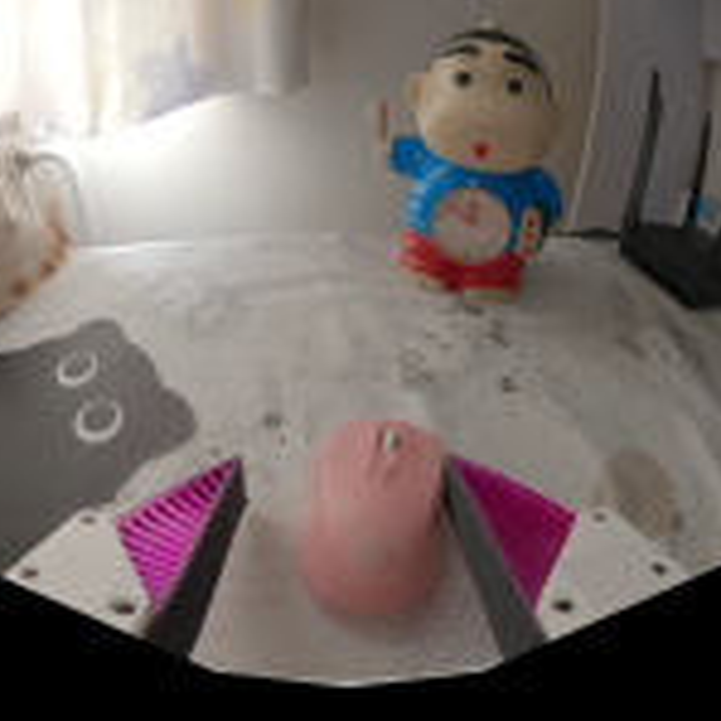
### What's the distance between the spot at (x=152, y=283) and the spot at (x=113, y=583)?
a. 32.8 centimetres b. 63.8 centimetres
a

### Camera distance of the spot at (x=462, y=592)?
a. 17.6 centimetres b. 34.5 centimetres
a

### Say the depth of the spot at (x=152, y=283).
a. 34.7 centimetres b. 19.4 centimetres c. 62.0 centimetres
a

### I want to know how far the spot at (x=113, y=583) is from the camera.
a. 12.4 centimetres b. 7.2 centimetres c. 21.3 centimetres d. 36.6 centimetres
b

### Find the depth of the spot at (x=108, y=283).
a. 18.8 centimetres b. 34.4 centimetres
b

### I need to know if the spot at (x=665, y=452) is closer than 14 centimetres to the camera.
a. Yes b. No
b

